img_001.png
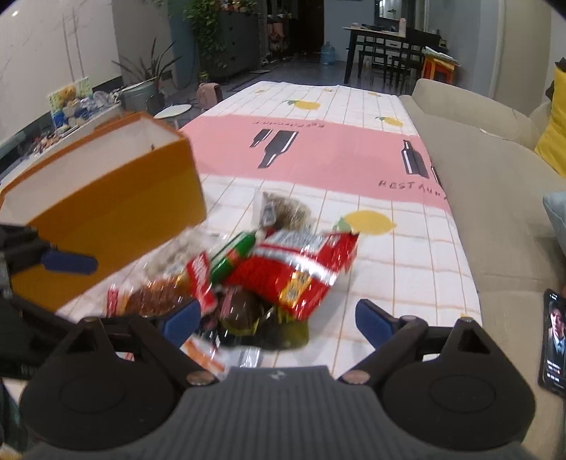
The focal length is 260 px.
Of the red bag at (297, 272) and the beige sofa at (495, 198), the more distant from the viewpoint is the beige sofa.
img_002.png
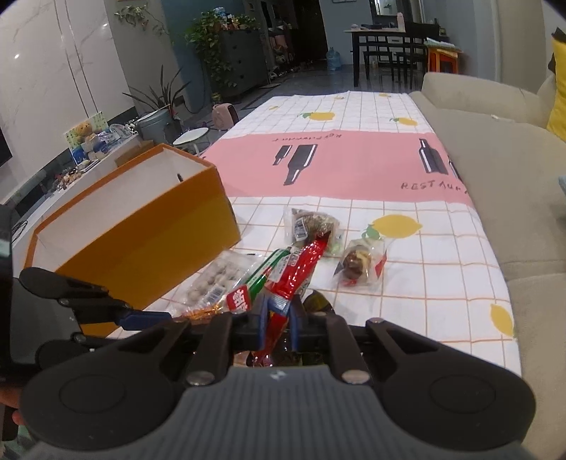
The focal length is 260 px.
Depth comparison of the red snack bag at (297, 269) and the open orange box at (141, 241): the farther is the open orange box.
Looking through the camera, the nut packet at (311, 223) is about 31 cm away.
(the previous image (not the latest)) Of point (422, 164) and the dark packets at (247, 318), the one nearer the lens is the dark packets at (247, 318).
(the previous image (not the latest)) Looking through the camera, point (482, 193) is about 38 cm away.
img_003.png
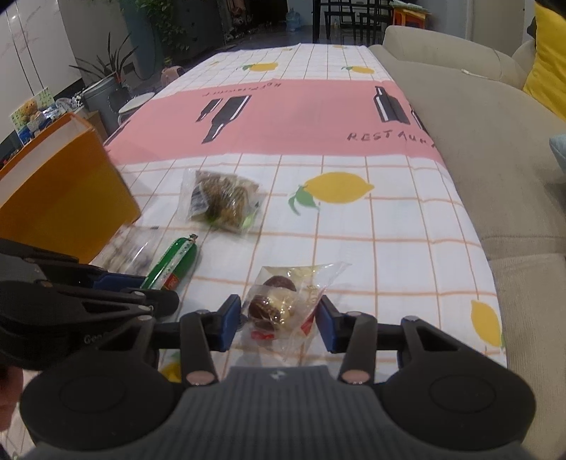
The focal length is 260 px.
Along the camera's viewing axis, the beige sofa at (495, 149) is 28 cm out.
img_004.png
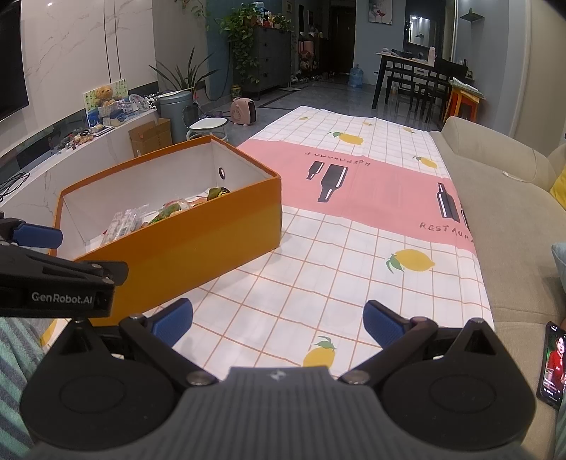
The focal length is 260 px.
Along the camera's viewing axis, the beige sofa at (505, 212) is 48 cm out.
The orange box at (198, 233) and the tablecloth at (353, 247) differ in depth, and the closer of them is the orange box.
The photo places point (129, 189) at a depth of 39 cm.
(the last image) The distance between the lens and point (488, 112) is 178 cm.
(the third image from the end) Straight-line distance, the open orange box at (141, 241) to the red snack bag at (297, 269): 20 cm.
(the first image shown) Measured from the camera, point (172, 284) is 24 cm away.
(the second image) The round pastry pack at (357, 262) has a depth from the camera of 26 cm.
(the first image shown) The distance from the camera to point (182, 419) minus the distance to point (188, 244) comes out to -25 cm.
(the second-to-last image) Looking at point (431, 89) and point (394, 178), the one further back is point (431, 89).
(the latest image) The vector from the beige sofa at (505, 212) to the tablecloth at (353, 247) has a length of 47 cm.
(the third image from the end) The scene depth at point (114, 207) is 41 cm.
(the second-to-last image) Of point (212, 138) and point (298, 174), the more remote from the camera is point (212, 138).
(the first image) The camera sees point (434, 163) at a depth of 46 cm.
